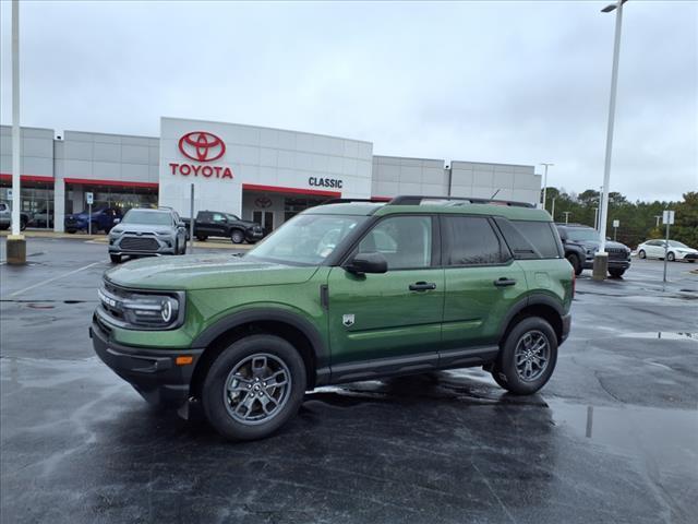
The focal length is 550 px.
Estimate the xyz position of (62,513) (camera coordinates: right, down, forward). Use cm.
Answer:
(-159, 140, 308)

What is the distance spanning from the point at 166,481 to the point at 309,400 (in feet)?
6.00

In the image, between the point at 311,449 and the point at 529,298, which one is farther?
the point at 529,298

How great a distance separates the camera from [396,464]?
3.87m

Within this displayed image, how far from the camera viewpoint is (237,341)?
13.4 ft

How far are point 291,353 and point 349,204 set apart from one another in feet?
5.58

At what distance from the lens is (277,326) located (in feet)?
14.0

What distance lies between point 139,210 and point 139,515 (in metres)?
16.8

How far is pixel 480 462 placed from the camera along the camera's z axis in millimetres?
3967

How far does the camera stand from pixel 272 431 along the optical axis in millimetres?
4172

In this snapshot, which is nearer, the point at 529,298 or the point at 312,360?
the point at 312,360

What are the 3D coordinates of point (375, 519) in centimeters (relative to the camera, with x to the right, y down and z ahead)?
(15, 146, 314)

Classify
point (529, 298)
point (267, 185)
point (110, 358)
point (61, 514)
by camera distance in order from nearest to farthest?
point (61, 514) < point (110, 358) < point (529, 298) < point (267, 185)

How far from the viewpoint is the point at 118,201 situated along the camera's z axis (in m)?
41.4

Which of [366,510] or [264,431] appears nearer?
[366,510]

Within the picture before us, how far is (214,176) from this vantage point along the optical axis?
119 feet

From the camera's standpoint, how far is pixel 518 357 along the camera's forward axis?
555 centimetres

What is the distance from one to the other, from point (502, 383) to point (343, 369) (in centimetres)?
199

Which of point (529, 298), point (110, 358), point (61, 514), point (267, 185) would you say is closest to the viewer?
point (61, 514)

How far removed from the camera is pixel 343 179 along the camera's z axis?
40.2 meters

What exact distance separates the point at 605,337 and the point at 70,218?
35032 millimetres

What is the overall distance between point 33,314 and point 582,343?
860cm

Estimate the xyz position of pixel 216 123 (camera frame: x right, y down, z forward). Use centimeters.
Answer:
(-863, -898, 3600)
